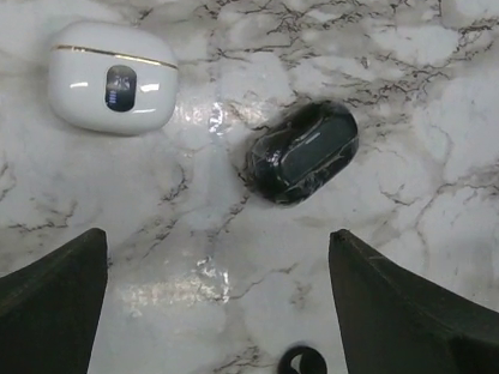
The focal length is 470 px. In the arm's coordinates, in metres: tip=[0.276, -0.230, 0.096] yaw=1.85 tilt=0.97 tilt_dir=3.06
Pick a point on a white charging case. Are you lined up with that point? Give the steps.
White charging case: pixel (113, 80)
Where the gripper would land if lowered vertically: (145, 222)
Offset right in the image ≈ -0.021 m
Offset up in the image ≈ 0.060 m
Image right, in the arm's axes = (cos(yaw), sin(yaw)) = (cos(1.85), sin(1.85)) = (-0.276, 0.961)
Image up, in the arm's axes = (-sin(yaw), cos(yaw)) = (-0.961, -0.276)
Move = offset right × image right + offset up × image up = -0.021 × (-0.276, 0.961) + 0.060 × (-0.961, -0.276) = (-0.052, -0.037) m
Target = tip + move = (0.276, -0.230) + (-0.052, -0.037) = (0.224, -0.267) m
Length of the move = √((-0.052)² + (-0.037)²) = 0.064 m
Lined up (within 0.02 m)? 0.064 ≥ 0.02, so no
